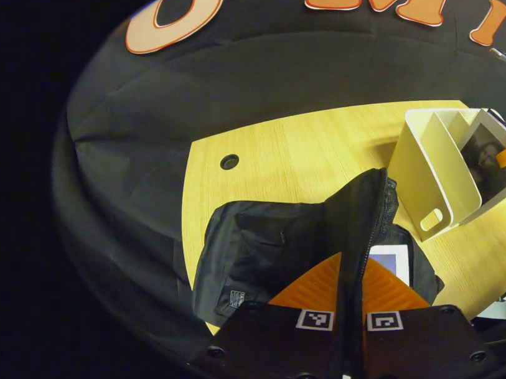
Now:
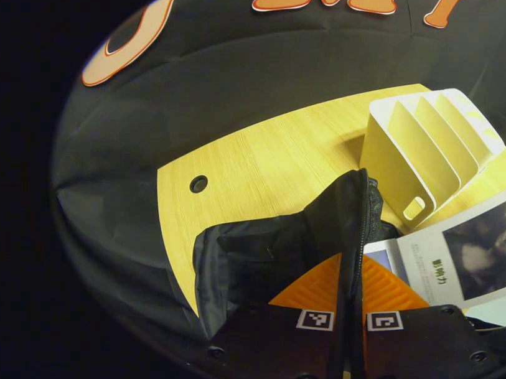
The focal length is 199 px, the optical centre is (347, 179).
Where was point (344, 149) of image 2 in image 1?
[375, 153]
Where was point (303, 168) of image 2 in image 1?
[332, 164]
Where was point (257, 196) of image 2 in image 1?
[283, 184]
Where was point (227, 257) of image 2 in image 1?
[240, 234]
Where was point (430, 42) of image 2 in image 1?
[474, 59]
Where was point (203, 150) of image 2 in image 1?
[240, 131]
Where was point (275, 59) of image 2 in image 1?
[323, 57]
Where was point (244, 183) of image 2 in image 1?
[273, 169]
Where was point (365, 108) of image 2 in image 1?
[401, 116]
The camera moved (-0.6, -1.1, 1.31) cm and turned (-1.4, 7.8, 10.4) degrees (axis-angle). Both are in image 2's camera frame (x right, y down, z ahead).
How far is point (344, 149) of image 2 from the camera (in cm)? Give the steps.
Same point in image 1: (375, 153)
Lens distortion: too large to triangulate
Estimated depth ≈ 52.9 cm
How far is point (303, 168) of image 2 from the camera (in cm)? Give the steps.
Same point in image 1: (332, 164)
Lens distortion: small
With the camera's turn undone = (332, 164) rotated by (1.4, -7.8, -10.4) degrees = (301, 164)
Parallax in y = 164 − 168 = -4 px, too small to triangulate
Estimated depth ≈ 47.8 cm
